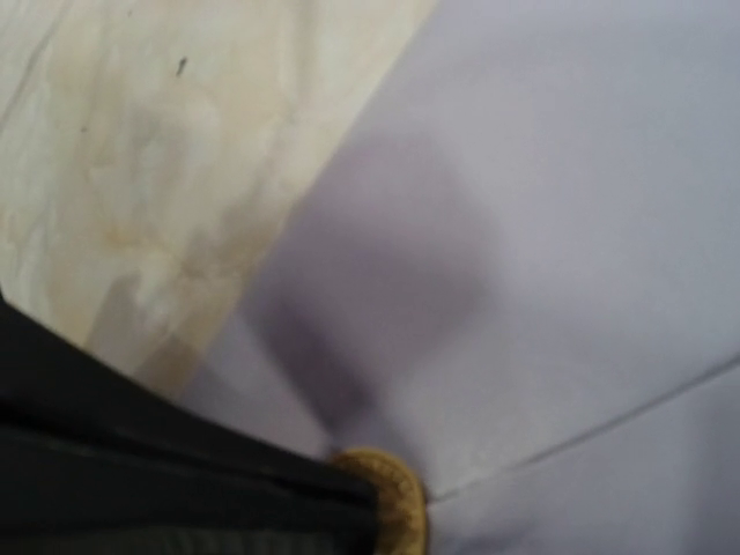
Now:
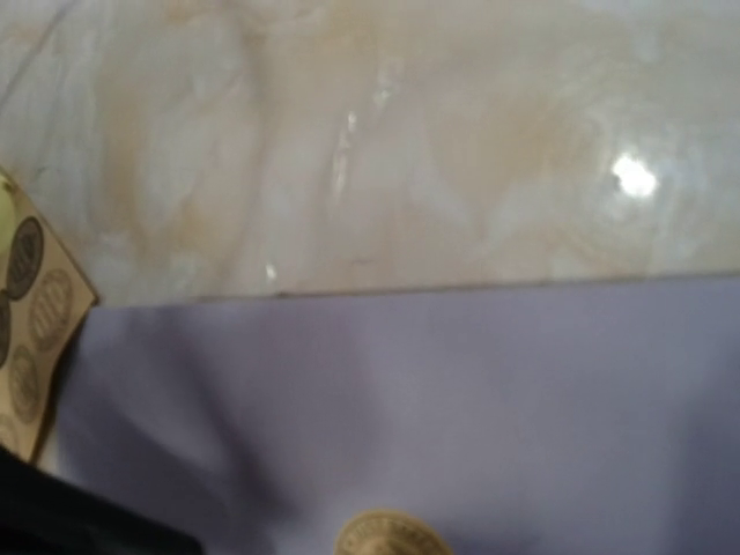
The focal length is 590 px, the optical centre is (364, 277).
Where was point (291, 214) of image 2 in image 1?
hidden
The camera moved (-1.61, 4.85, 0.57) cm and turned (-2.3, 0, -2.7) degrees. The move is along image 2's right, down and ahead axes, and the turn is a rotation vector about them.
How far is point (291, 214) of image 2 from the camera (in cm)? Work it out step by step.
Same point in image 1: hidden, so can't triangulate
Estimated depth ≈ 11.5 cm
